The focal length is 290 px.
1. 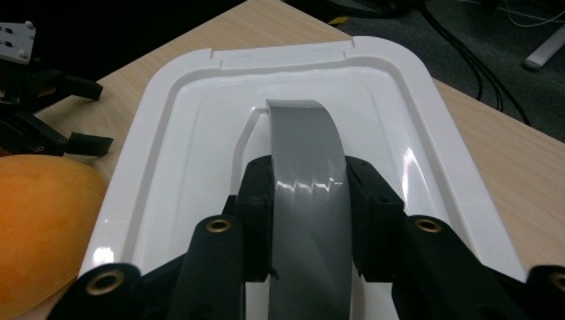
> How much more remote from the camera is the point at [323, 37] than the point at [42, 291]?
Roughly 23.7 cm farther from the camera.
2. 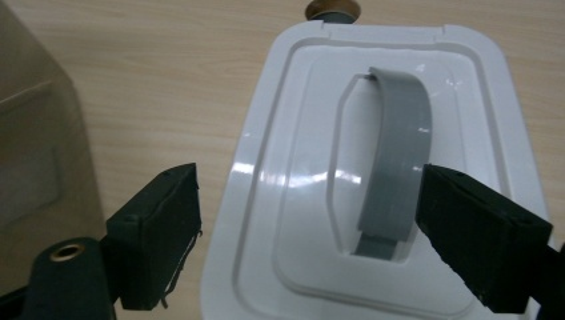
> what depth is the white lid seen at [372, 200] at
About 13.6 cm.
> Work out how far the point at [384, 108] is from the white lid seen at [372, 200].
I get 4.6 cm.
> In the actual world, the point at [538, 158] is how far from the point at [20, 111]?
~37.9 cm
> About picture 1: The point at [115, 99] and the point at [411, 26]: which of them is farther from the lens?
The point at [411, 26] is more distant.
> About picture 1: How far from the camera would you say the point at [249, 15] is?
It's about 47.4 cm away.
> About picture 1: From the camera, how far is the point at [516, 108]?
Around 119.1 cm.
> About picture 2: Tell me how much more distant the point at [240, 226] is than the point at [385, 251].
The point at [240, 226] sits 2.3 cm further back.
